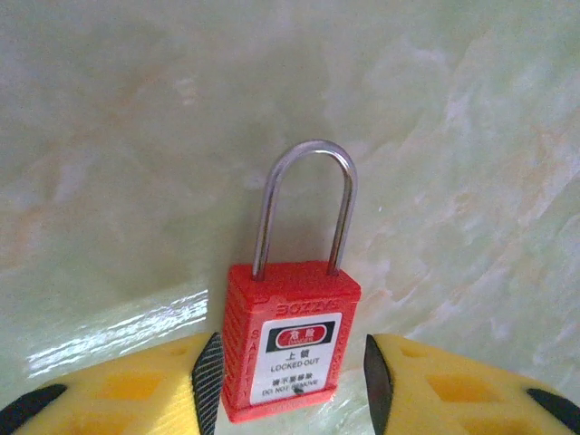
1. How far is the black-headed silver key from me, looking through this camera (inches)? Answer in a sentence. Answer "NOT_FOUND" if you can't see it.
NOT_FOUND
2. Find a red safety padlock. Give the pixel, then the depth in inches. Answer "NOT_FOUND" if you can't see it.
(290,350), 4.2 in
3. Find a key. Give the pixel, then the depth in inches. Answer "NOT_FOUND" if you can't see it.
NOT_FOUND
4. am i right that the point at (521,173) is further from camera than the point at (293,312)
yes
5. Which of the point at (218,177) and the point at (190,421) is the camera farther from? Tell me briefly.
the point at (218,177)
